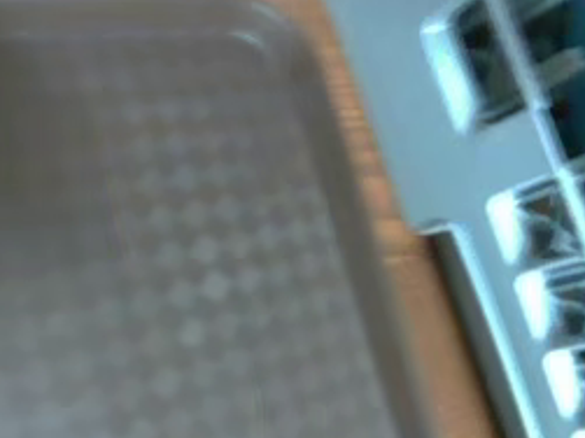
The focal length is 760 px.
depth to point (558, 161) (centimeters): 35.0
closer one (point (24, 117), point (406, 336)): point (24, 117)
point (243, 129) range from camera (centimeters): 38.3
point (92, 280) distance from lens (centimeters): 32.0
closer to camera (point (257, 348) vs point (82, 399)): point (82, 399)
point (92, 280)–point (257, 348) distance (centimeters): 8.4
